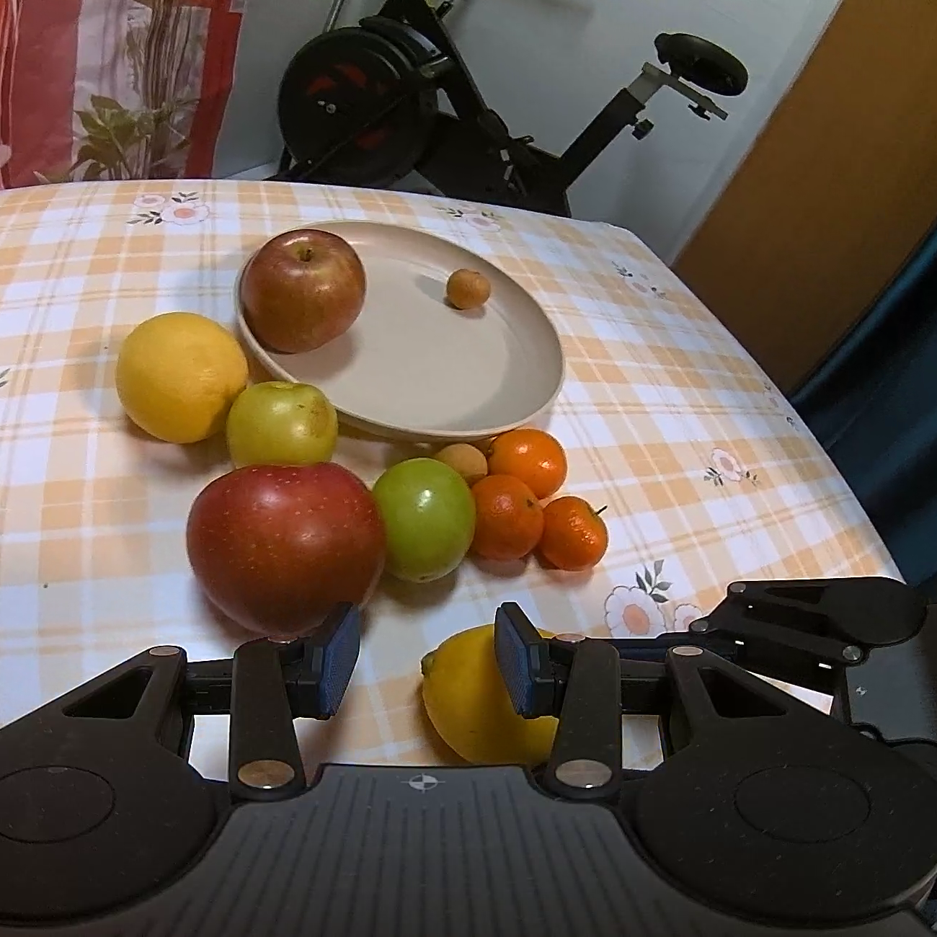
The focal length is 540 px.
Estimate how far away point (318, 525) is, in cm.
16.5
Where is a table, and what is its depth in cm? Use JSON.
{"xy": [39, 403], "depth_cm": 21.5}
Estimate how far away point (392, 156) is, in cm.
117.5
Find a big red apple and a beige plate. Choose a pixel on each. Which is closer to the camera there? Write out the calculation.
Big red apple: pixel (283, 548), depth ≈ 16.0 cm
Beige plate: pixel (493, 374), depth ≈ 32.1 cm
Depths: 16.0 < 32.1
Closer: big red apple
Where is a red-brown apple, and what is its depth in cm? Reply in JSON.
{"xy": [302, 288], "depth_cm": 23.7}
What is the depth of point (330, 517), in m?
0.169
